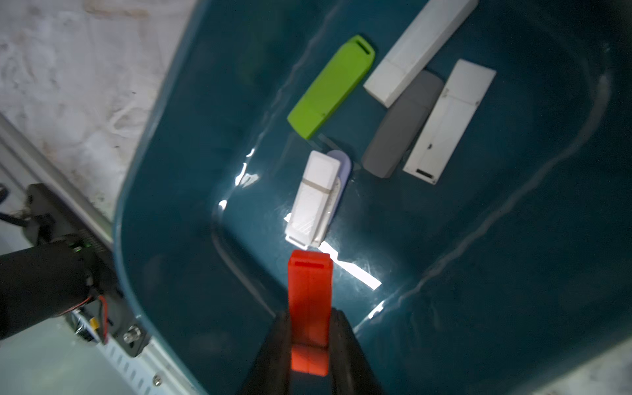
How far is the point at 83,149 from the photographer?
0.711ft

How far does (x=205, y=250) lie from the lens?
16.1cm

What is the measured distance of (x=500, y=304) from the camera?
0.291ft

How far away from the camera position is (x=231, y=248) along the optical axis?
0.170 meters

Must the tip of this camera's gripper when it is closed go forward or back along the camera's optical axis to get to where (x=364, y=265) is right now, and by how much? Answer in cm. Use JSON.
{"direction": "forward", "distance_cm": 4.7}

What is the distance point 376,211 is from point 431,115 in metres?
0.056

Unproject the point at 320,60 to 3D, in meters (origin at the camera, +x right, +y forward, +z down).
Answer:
(0.005, 0.133, -0.076)

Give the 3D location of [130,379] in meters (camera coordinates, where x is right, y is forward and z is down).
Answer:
(-0.195, 0.238, 0.183)

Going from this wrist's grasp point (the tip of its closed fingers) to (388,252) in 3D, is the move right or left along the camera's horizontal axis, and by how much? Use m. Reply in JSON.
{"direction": "right", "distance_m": 0.047}

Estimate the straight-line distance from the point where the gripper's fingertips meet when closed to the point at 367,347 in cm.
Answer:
6.7

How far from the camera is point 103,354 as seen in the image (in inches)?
9.72

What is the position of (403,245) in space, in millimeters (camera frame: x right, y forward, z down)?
(55, 133, 27)

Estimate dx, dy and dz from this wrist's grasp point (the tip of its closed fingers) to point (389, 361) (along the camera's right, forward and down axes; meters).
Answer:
(0.041, 0.023, 0.031)

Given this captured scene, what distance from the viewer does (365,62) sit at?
11.9cm

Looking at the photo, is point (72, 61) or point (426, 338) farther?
point (72, 61)

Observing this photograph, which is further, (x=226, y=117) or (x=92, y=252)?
(x=92, y=252)

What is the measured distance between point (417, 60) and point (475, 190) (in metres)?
0.069

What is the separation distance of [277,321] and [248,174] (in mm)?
100

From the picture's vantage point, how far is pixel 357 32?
12.5cm

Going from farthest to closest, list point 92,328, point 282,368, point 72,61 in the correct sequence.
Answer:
point 92,328
point 72,61
point 282,368

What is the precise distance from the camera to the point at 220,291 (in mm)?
150

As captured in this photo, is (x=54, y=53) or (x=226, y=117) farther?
(x=54, y=53)

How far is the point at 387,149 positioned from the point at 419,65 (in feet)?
0.133

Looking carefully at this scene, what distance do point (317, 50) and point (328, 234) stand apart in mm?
106

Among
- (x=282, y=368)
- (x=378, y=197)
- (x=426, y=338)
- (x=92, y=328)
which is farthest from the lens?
(x=92, y=328)

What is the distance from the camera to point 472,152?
0.116 meters

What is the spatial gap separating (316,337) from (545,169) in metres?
0.130
